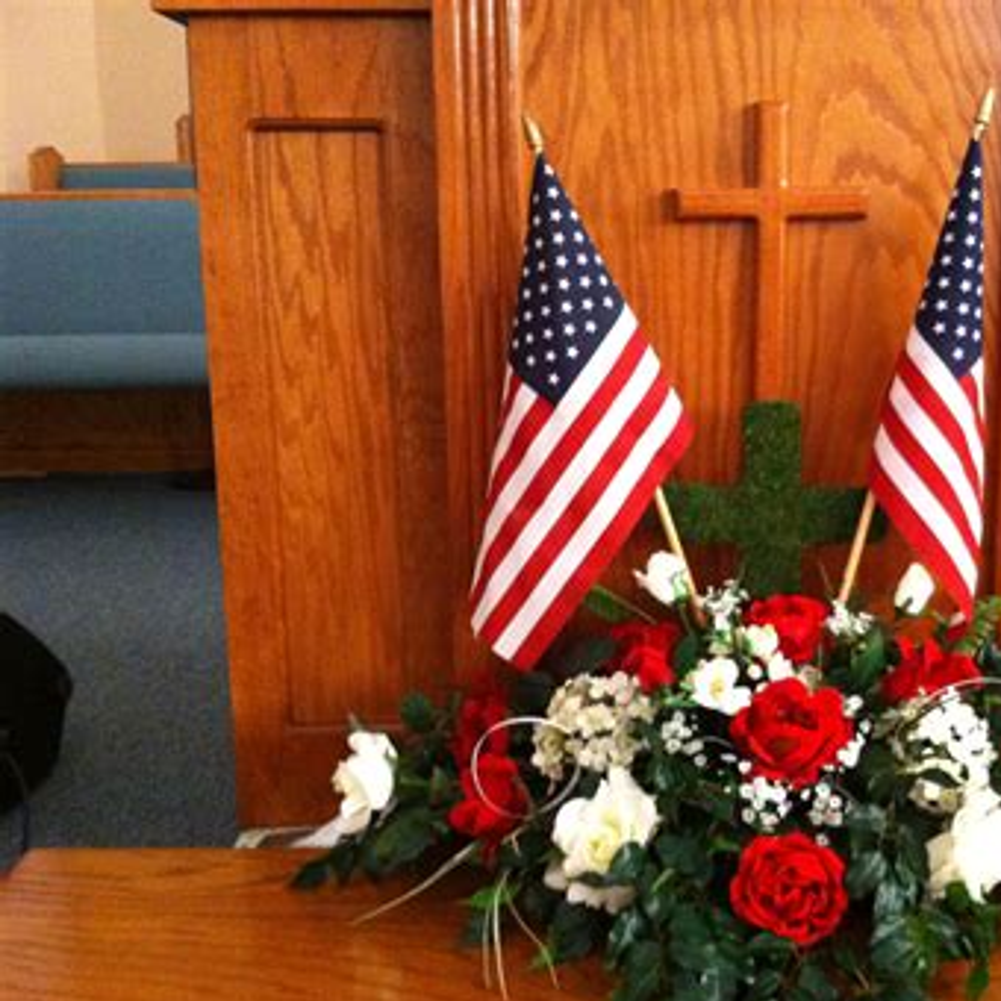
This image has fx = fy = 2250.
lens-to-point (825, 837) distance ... 163 centimetres
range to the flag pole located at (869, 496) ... 180 centimetres
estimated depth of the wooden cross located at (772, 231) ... 179 centimetres
